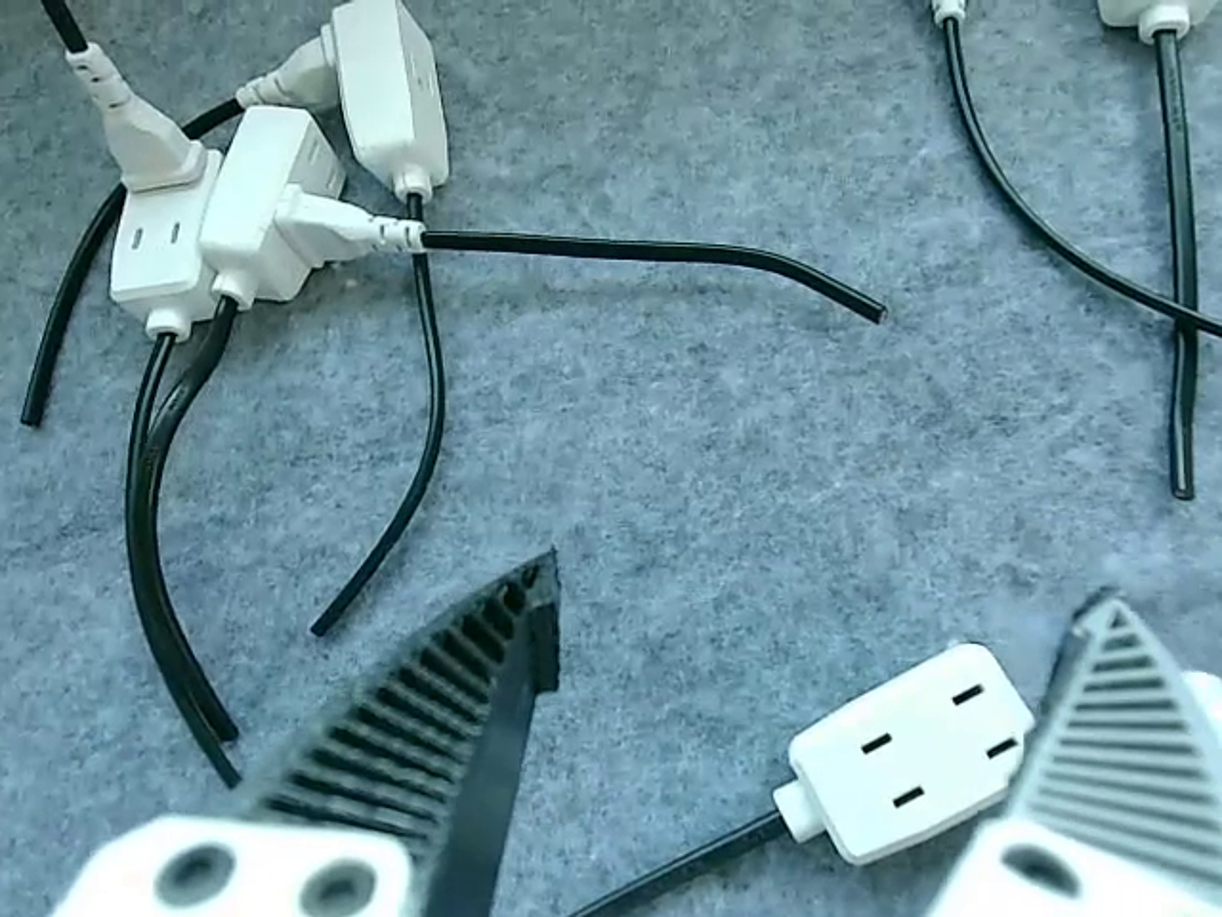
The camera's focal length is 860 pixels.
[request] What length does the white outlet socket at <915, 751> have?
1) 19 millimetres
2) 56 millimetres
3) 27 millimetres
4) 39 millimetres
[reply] 2
